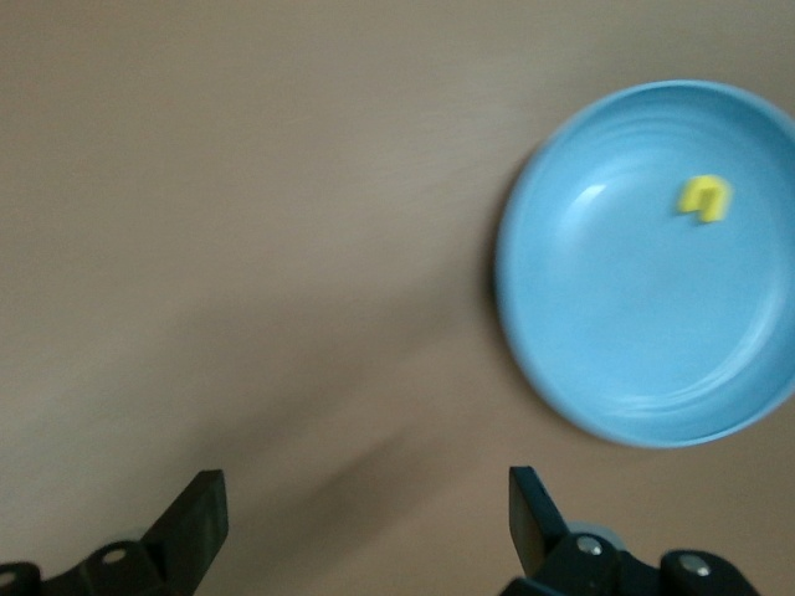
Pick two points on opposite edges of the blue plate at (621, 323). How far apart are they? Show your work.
Actual size ~ 19.2 cm
Edges: (644, 85), (644, 446)
Size in pixels = 446 - 85 = 361 px
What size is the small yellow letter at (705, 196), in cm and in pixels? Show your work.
Actual size ~ 2.5 cm
Edges: (696, 218), (715, 176)
Size in pixels = sqrt((715 - 696)**2 + (218 - 176)**2) = 46 px
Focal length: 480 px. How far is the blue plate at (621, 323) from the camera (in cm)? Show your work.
Depth = focal length * actual size / size in pixels = 480 * 19.2 / 361 = 25.5 cm
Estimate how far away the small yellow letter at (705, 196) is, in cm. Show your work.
Depth = focal length * actual size / size in pixels = 480 * 2.5 / 46 = 26.1 cm
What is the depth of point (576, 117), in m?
0.244
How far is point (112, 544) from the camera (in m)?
0.105
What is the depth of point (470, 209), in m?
0.267
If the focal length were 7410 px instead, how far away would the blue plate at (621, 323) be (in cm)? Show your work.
Depth = focal length * actual size / size in pixels = 7410 * 19.2 / 361 = 394.1 cm
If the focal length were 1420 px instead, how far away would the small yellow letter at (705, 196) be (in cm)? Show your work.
Depth = focal length * actual size / size in pixels = 1420 * 2.5 / 46 = 77.2 cm
